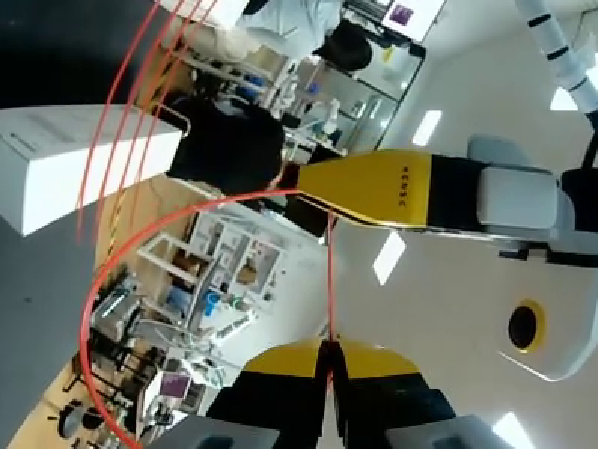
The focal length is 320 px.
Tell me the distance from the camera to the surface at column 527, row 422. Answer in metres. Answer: 1.1
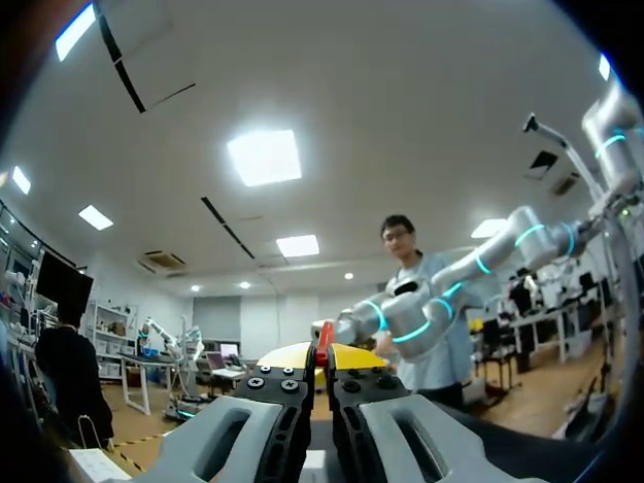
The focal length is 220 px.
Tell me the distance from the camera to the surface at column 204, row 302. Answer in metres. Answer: 4.9
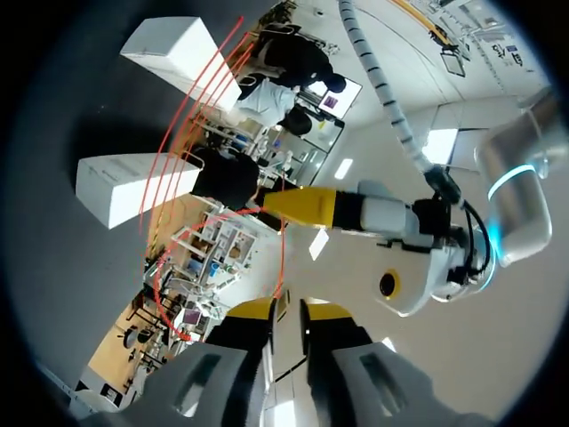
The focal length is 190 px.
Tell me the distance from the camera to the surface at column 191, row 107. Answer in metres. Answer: 0.4
